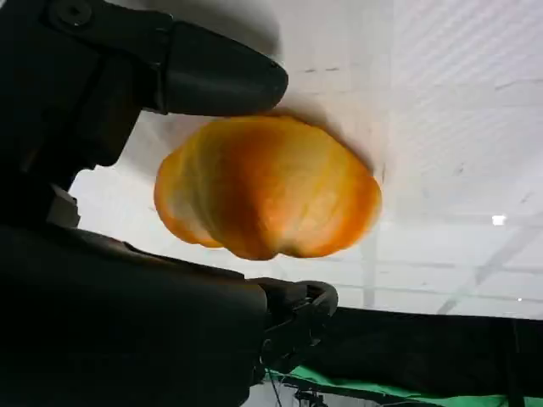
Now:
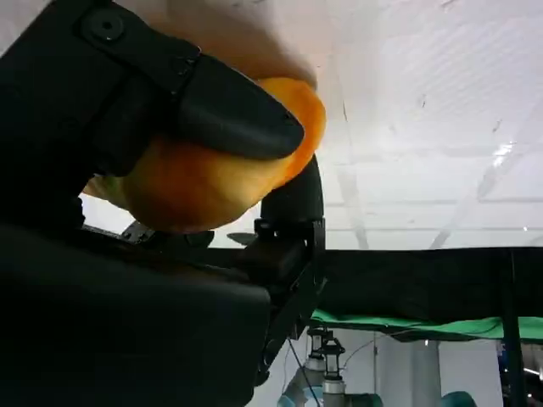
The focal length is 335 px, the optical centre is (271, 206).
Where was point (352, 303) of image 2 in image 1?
[348, 367]
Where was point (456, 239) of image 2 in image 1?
[464, 306]
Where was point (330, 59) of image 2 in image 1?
[382, 125]
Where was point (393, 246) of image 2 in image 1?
[398, 308]
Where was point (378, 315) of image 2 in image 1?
[376, 382]
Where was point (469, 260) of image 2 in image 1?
[470, 330]
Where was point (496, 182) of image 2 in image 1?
[516, 252]
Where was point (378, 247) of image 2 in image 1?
[383, 308]
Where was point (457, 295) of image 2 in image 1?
[459, 366]
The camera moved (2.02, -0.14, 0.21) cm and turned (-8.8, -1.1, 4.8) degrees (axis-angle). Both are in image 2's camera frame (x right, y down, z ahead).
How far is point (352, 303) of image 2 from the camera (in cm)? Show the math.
Same point in image 1: (348, 367)
Lens distortion: small
Without the rotation = (348, 367) rotated by (8.8, 1.1, -4.8) degrees = (361, 302)
Shift in x = 361 - 352 = 9 px, too small to triangulate
Estimated depth ≈ 68.9 cm
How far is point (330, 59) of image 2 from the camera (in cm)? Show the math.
Same point in image 1: (382, 125)
Lens distortion: small
Without the rotation = (382, 125) rotated by (8.8, 1.1, -4.8) degrees = (386, 57)
Shift in x = 386 - 330 = 56 px
Pixels from centre = 386 - 271 = 115 px
Depth = (focal length · move right - pixels from centre · move ahead) / shift = (335 · 2.02 - 115 · 0.21) / 56 = (676.7 - 24.15) / 56 = 652.55 / 56 = 11.7 cm
